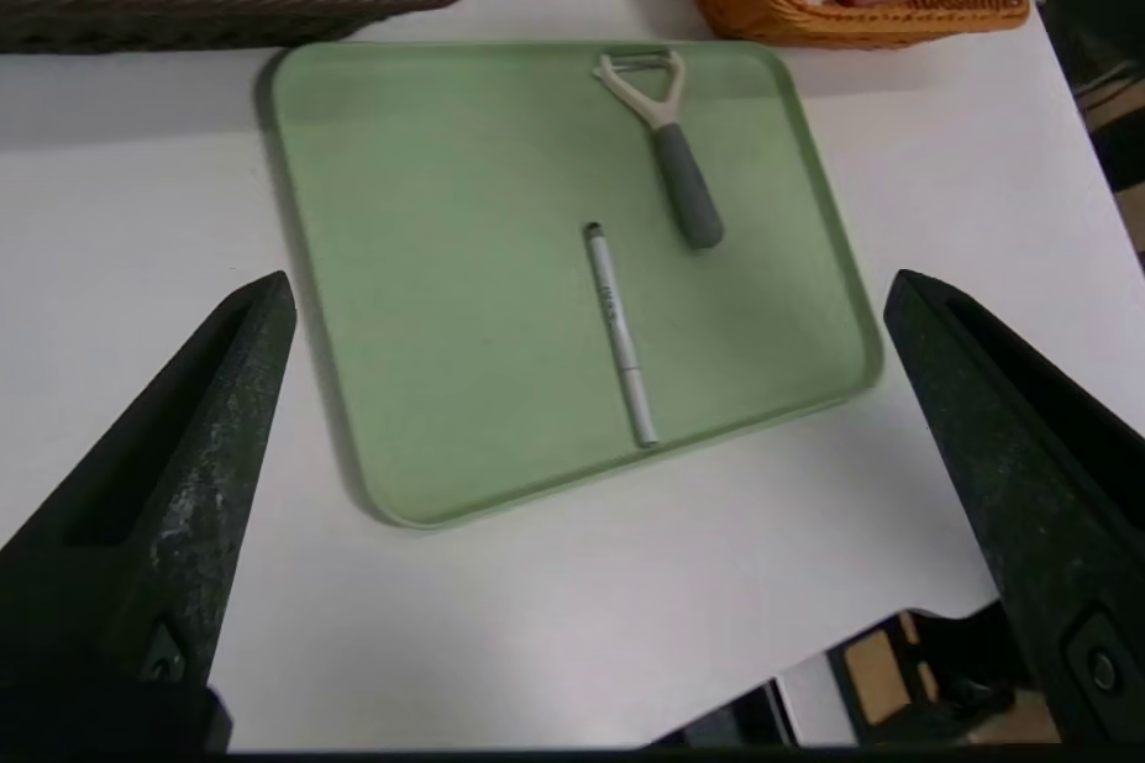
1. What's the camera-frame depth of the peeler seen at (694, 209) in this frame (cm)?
50.3 centimeters.
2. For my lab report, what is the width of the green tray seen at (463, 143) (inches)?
10.4 inches.
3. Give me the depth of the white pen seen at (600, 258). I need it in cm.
47.9 centimeters.
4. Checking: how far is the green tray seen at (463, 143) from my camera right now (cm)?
46.4 centimeters.
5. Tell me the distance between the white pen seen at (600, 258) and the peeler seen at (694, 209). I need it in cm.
7.4 centimeters.
